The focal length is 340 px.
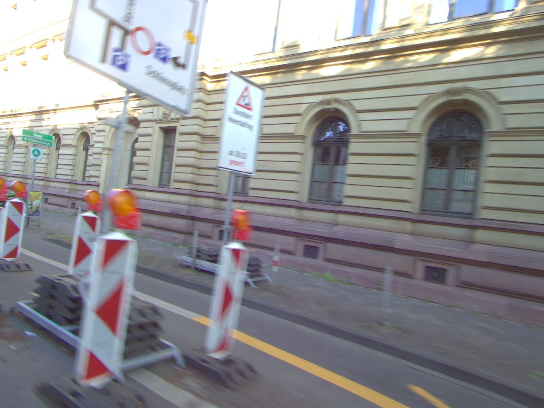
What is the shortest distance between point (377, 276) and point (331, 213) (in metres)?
2.15

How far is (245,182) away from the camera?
11.5 meters

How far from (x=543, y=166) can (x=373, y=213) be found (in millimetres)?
3420

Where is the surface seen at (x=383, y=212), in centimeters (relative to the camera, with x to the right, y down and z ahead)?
(268, 19, 821)

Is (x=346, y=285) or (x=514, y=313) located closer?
(x=514, y=313)

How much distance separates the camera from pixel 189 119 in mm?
4424

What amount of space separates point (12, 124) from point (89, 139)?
881 cm

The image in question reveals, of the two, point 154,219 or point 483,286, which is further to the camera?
point 154,219

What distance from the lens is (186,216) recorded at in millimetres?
11309

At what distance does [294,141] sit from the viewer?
987cm

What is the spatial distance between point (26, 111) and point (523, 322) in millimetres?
26102

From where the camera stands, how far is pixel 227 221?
10677 mm

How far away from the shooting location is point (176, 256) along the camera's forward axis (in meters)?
9.50

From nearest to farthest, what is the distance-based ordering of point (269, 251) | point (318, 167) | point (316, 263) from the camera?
1. point (316, 263)
2. point (269, 251)
3. point (318, 167)

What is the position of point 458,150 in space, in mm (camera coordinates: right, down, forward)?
(4442, -1215, 8148)

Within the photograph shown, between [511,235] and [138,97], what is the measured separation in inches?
286

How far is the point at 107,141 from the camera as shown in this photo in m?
16.2

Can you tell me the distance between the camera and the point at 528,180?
6.82 metres

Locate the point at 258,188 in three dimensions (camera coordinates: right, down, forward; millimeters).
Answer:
(-406, -437, 10375)

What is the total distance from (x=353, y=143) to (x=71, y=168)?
16.0 metres

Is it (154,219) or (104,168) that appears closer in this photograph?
(154,219)

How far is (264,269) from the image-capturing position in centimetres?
895

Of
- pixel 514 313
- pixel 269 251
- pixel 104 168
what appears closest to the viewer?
pixel 514 313
